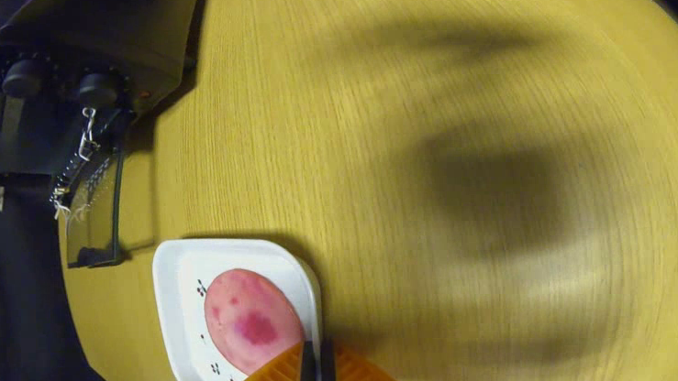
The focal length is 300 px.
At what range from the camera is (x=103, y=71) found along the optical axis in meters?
0.16

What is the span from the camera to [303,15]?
18.9 centimetres

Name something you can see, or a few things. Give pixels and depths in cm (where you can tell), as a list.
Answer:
- white square plate [177,296]: 19.7 cm
- wooden table [461,158]: 13.0 cm
- black toaster oven [81,81]

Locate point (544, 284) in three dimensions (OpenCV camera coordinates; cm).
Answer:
(9.4, 4.5, 10.2)

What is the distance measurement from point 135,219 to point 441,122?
0.29 m

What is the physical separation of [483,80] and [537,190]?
6.8 cm

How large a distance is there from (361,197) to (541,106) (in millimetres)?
109

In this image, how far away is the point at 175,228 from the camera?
8.42 inches

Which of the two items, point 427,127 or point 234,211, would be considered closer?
point 427,127

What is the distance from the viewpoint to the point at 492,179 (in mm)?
123

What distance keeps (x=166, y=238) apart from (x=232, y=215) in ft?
0.29

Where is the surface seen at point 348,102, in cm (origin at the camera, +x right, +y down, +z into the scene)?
(0.6, -5.8, 16.1)

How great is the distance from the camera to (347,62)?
0.17 meters

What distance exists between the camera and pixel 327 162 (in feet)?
0.53

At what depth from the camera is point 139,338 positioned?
0.24 m

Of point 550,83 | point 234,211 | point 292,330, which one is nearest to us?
point 550,83

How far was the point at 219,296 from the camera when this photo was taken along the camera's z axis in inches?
6.72
